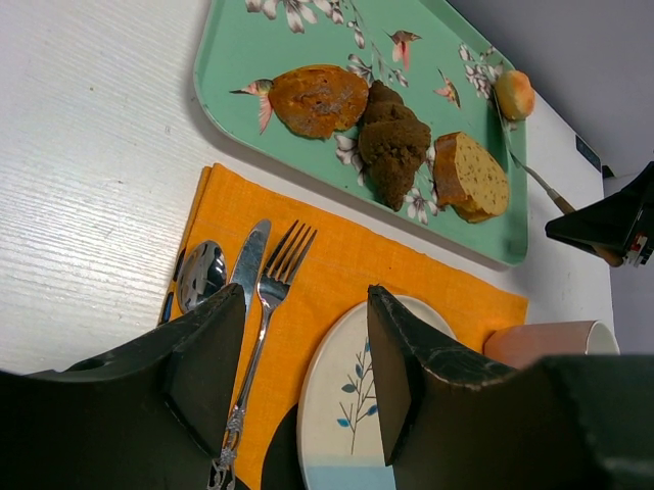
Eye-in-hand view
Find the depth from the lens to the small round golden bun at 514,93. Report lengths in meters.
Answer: Depth: 0.530 meters.
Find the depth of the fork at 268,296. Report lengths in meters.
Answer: Depth: 0.299 meters.
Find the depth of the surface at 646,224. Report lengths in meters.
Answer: Depth: 0.399 meters.
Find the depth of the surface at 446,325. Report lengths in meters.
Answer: Depth: 0.400 meters.
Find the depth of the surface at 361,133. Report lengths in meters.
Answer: Depth: 0.365 meters.
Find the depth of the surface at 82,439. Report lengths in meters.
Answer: Depth: 0.055 meters.
